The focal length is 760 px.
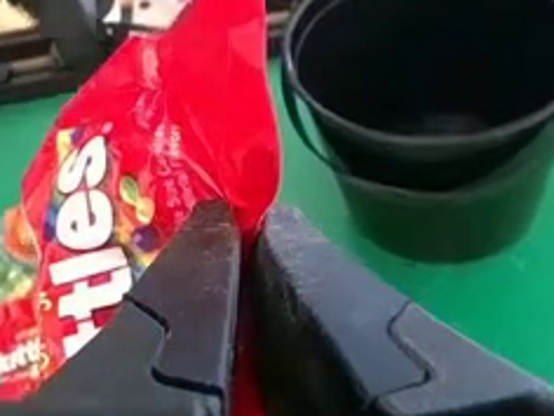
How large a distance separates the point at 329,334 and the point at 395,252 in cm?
37.3

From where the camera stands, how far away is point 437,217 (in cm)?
38.9

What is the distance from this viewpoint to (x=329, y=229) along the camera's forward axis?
460 millimetres

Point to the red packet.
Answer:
(203, 118)

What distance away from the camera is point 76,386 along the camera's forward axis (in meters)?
0.060

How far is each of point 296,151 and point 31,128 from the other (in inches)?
8.09

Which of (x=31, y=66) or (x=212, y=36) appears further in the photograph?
(x=31, y=66)

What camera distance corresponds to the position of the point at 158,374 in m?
0.063

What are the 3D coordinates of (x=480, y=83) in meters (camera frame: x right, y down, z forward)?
(0.120, -0.076, 0.470)

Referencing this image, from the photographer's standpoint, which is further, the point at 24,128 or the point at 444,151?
the point at 24,128

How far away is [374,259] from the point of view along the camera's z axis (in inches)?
17.44

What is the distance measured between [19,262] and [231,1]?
1.300ft

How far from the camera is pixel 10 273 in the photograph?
1.537 ft

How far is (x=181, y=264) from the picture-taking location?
8.6 cm

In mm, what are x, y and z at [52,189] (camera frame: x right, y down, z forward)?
(-38, -3, 125)

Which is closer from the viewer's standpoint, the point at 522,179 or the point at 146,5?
the point at 522,179

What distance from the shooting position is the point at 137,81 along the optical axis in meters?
0.121
